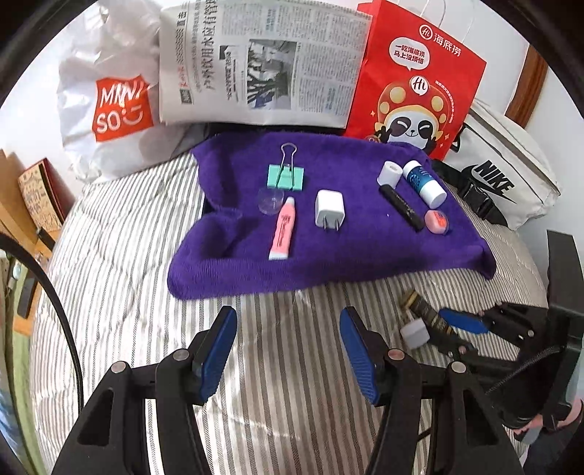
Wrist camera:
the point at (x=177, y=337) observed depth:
15.6 cm
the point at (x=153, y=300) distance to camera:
17.0 cm
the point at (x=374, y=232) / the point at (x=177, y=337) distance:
22.0 cm
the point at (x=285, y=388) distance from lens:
14.5 cm
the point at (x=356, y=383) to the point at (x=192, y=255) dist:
16.1 cm
